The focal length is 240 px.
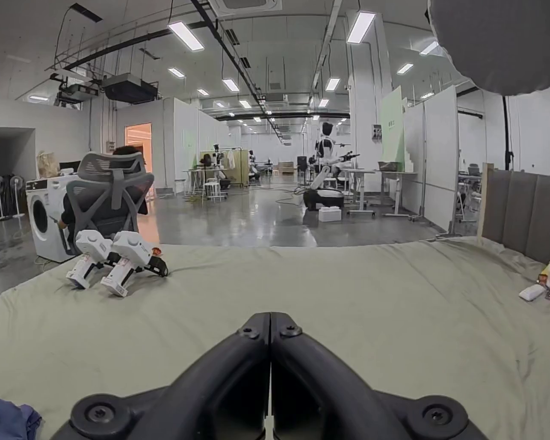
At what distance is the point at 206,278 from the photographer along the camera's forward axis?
746mm

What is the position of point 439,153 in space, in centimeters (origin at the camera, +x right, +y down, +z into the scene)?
(211.9, -82.3, 258.0)

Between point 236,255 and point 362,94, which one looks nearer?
point 236,255

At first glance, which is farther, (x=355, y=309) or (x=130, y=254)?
(x=130, y=254)

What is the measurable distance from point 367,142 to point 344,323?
5764 millimetres

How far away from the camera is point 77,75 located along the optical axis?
4.276 metres

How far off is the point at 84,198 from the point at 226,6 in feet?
11.269

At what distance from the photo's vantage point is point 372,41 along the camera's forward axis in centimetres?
489.1

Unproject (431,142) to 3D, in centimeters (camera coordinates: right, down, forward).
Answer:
(215.5, -104.0, 277.4)

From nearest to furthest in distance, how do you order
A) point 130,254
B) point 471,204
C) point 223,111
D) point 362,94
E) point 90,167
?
point 130,254 < point 90,167 < point 471,204 < point 362,94 < point 223,111

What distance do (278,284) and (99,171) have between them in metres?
0.998

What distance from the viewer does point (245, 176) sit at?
6.923m

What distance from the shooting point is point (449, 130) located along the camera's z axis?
7.353 ft

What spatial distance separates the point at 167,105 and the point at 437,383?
758.1cm

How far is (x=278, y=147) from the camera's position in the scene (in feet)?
23.200

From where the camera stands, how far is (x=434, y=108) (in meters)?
2.530

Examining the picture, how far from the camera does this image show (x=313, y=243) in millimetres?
2641

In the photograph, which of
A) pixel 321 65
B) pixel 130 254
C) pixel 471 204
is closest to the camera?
pixel 130 254

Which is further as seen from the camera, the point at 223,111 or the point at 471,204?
the point at 223,111

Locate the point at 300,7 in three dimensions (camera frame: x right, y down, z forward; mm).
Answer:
(648, -5069, 4298)

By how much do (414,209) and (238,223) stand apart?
9.294ft

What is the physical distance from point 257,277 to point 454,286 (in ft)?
2.044

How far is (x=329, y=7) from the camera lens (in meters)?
4.183
